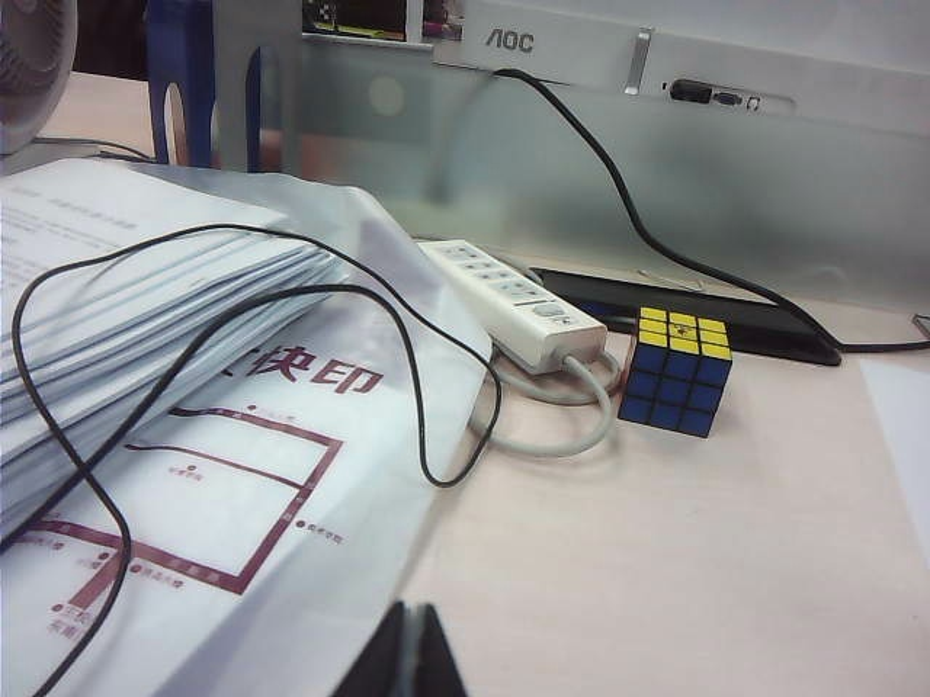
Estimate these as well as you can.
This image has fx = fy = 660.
Confirm or deny: the colour cube near (679, 359) is wider than 10 cm.
nope
How far apart, point to point, are the colour cube near (679, 359) and the white power strip near (531, 323) in centimeters?
9.9 cm
What's the distance from my viewpoint to the white power strip near (531, 323) in centimeters?
44.3 cm
